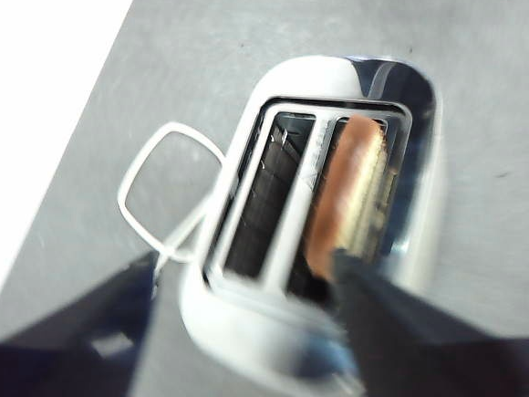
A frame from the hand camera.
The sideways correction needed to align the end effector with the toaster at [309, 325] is 0.5 inches to the right.
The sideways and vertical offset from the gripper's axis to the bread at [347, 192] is 2.4 inches to the right and 0.9 inches down.
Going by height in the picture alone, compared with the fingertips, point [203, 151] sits higher.
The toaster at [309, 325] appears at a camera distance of 3.3 inches.
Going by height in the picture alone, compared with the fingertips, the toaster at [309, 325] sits lower.
